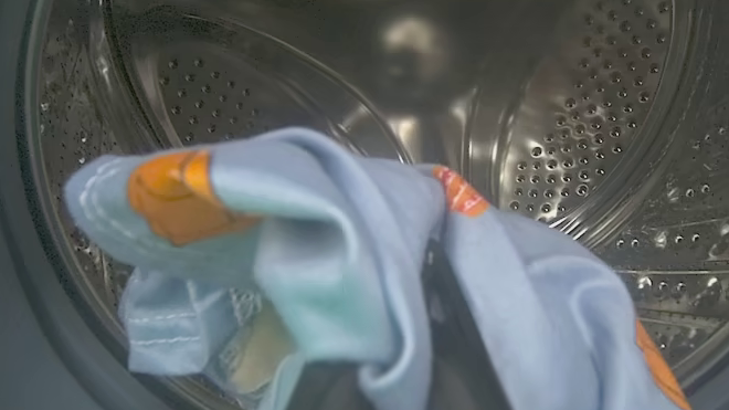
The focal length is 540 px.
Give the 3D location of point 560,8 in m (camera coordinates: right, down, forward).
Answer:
(0.155, -0.156, 0.415)

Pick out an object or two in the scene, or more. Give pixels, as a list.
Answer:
- light blue garment (325, 212)

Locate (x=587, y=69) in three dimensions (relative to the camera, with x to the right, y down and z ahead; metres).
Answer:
(0.185, -0.112, 0.435)

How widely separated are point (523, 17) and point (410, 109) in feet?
0.387

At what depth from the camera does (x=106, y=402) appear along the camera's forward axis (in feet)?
0.726

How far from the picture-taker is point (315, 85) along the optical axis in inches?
18.10

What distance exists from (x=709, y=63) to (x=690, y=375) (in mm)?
263

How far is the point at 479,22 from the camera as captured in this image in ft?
1.394

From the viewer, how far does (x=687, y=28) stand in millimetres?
402

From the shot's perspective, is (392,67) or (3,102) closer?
(3,102)

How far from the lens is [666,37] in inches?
16.27

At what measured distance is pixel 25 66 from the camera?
0.594 ft

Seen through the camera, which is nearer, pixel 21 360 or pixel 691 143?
pixel 21 360

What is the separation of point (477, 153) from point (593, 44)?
130 millimetres

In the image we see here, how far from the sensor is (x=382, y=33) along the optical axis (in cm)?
43.5

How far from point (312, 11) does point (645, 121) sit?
296 mm

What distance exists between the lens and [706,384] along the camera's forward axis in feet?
0.753
